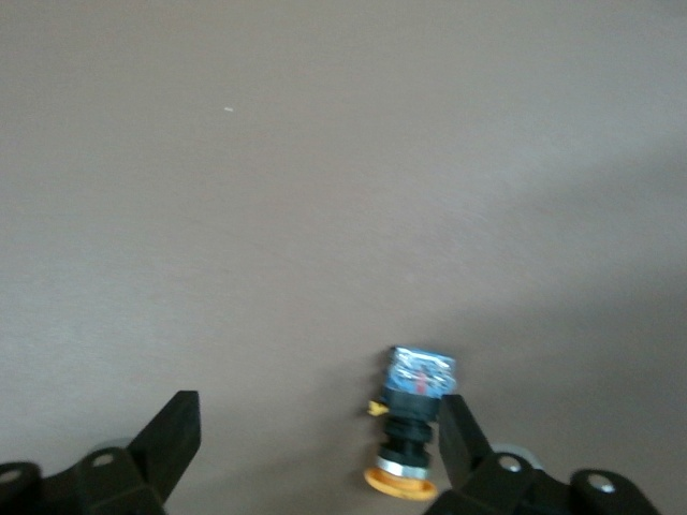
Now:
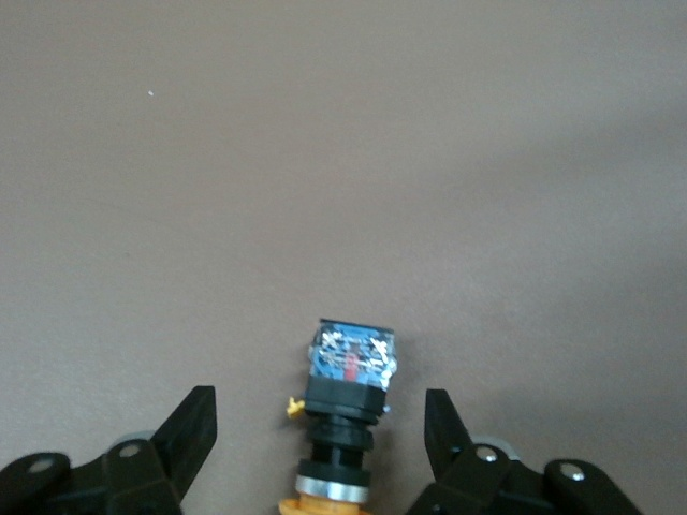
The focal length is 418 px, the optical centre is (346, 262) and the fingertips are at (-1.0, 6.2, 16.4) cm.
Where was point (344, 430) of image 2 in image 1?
[414, 429]
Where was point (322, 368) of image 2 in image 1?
[399, 384]
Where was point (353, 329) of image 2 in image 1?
[424, 354]
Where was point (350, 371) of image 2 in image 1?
[421, 387]
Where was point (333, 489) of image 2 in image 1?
[404, 470]
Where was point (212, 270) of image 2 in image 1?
[300, 287]
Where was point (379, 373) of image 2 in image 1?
[442, 389]
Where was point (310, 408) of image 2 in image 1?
[390, 413]
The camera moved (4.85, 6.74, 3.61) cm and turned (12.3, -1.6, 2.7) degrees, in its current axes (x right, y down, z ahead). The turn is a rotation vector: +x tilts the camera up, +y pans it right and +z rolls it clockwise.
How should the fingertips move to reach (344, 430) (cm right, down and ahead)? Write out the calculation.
Match in image 1: (414, 429)
Lens distortion: small
With the camera's turn undone = (414, 429) rotated by (-12.3, 1.6, -2.7) degrees = (446, 542)
Disparity in y = 542 - 430 = 112 px
Pixels from centre = 542 - 262 = 280 px
Depth = (focal length * move down - pixels from centre * move ahead) / disparity = (418 * 6.74 - 280 * 3.61) / 112 = (2817.32 - 1010.8) / 112 = 1806.52 / 112 = 16.1 cm
Right of the camera = (x - centre x) * depth / focal length = (344 - 346) * 16.1 / 418 = -0.1 cm
Down from the camera = (y - centre y) * depth / focal length = (430 - 262) * 16.1 / 418 = 6.5 cm
Offset = (right, down, depth) - fingertips = (-0.1, 6.5, 16.1) - (-1.0, 6.2, 16.4) = (0.9, 0.3, -0.3) cm
Would the fingertips close on that exact spot? yes
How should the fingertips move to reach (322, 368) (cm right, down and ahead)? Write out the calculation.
Match in image 1: (399, 384)
Lens distortion: small
With the camera's turn undone = (399, 384) rotated by (-12.3, 1.6, -2.7) degrees = (425, 487)
Disparity in y = 487 - 368 = 119 px
Pixels from centre = 487 - 262 = 225 px
Depth = (focal length * move down - pixels from centre * move ahead) / disparity = (418 * 6.74 - 225 * 3.61) / 119 = (2817.32 - 812.25) / 119 = 2005.07 / 119 = 16.8 cm
Right of the camera = (x - centre x) * depth / focal length = (322 - 346) * 16.8 / 418 = -1.0 cm
Down from the camera = (y - centre y) * depth / focal length = (368 - 262) * 16.8 / 418 = 4.3 cm
Offset = (right, down, depth) - fingertips = (-1.0, 4.3, 16.8) - (-1.0, 6.2, 16.4) = (0.0, -1.9, 0.4) cm
Would the fingertips close on that exact spot? no
